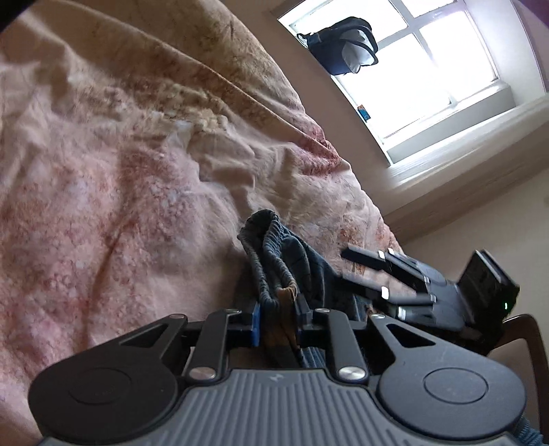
The z-distance from the camera to the pink floral bedspread @ (103, 206) is 12.0 cm.
Measured from the camera, the dark bag @ (343, 45) sits behind the point at (281, 191) by 90.9 cm.
When the point at (465, 152) and the point at (268, 152) are compared by camera distance, the farther is the point at (465, 152).
The straight-line distance between the dark bag @ (343, 45) and the pink floral bedspread @ (103, 206) is 163.4 cm.
The straight-line distance between the point at (115, 106) and the point at (107, 157) is 4.9 cm.
The camera is separated from the point at (115, 106) by 14.2 cm.
When the point at (107, 157) and the point at (288, 218) are compared by camera distance, the farther is the point at (288, 218).
Measured from the camera, the point at (459, 322) is 17.1 cm away.
